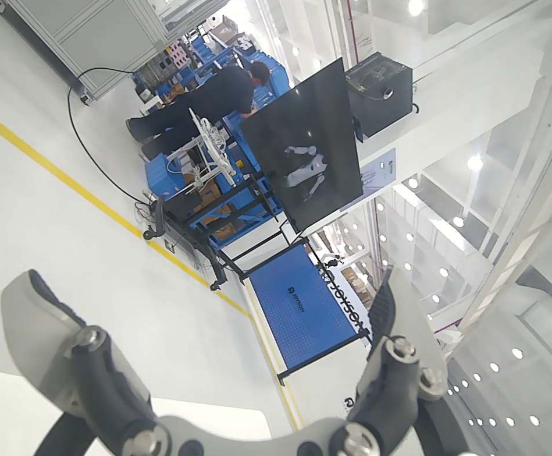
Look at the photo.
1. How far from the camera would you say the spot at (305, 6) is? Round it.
561 centimeters.
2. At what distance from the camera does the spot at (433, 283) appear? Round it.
688 centimeters.
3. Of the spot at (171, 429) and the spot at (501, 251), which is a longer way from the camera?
The spot at (501, 251).
